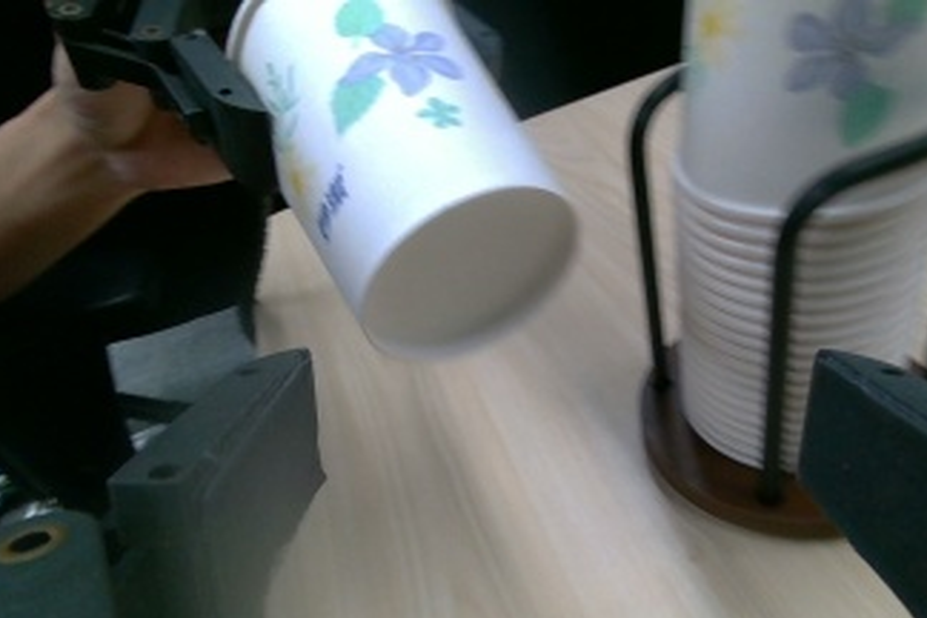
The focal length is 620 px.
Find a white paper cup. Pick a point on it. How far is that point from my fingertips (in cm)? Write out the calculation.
Where the fingertips would meet: pixel (551, 378), depth ≈ 11.2 cm
White paper cup: pixel (422, 193), depth ≈ 11.7 cm
Ahead = object depth − fingertip depth = 11.7 − 11.2 = 0.5 cm
Right of the fingertips ≈ -2.4 cm
Down from the fingertips ≈ -3.5 cm
Distance = √(ahead² + right² + down²) = √(0.5² + (-2.4)² + (-3.5)²) = 4.3 cm
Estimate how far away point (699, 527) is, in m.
0.215
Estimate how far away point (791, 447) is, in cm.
20.1
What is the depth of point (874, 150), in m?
0.142
